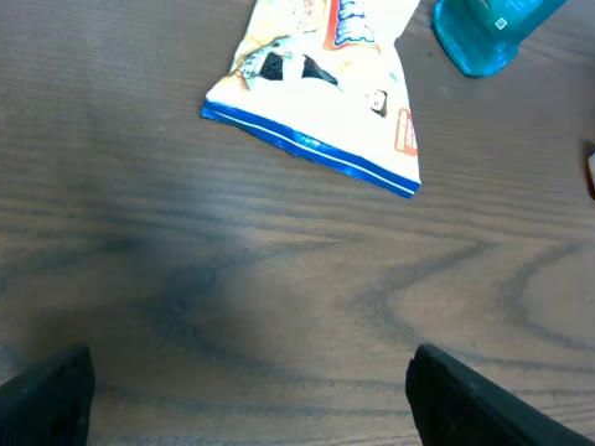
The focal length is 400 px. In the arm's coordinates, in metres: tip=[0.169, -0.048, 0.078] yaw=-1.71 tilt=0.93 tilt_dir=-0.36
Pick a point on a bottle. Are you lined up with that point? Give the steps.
Bottle: pixel (481, 26)
Where the gripper would land if it went straight down: (185, 387)
Offset right in the picture ≈ 0.201 m
Offset up in the picture ≈ 0.256 m
Picture right, in the arm's axes = (cos(yaw), sin(yaw)) = (cos(-1.71), sin(-1.71)) = (-0.139, -0.990)
Picture up, in the arm's axes = (-sin(yaw), cos(yaw)) = (0.990, -0.139)
Move = offset right × picture right + offset up × picture up = 0.201 × (-0.139, -0.990) + 0.256 × (0.990, -0.139) = (0.226, -0.235) m
Goal = tip + move = (0.169, -0.048) + (0.226, -0.235) = (0.395, -0.283) m
Length of the move = √(0.226² + (-0.235)²) = 0.326 m
Lined up (within 0.02 m)? 0.326 ≥ 0.02, so no
